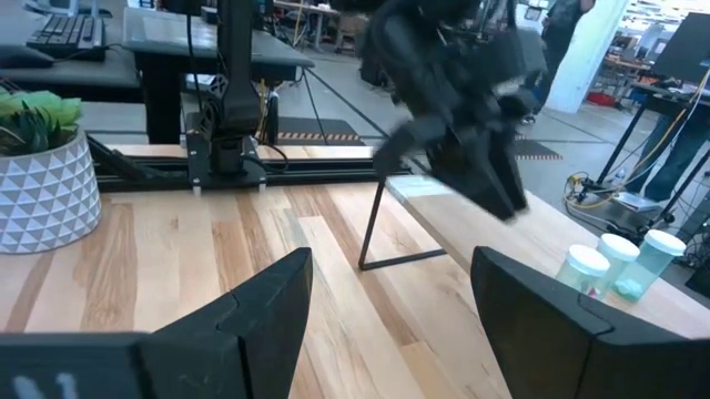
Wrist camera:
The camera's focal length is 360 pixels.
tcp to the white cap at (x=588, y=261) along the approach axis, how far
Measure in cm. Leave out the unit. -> 12.2
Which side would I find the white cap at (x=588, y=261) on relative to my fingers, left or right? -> right
